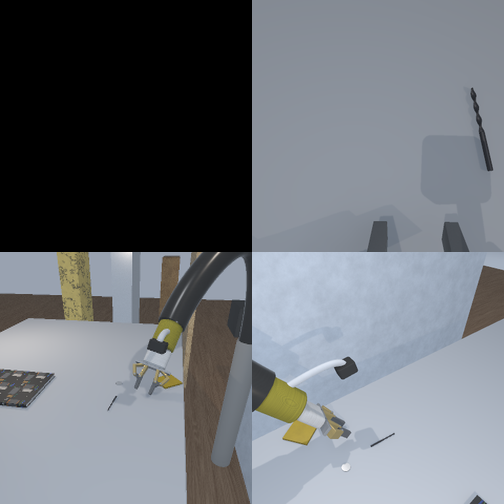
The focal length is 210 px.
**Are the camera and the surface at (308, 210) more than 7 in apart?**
no

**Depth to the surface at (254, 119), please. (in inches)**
The image puts the surface at (254, 119) at a depth of 5.2 in.

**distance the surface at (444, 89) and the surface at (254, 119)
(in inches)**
From the surface at (444, 89) to the surface at (254, 119) it is 5.2 in.

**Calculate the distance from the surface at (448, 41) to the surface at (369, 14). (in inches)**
The distance separating the surface at (448, 41) and the surface at (369, 14) is roughly 2.7 in.

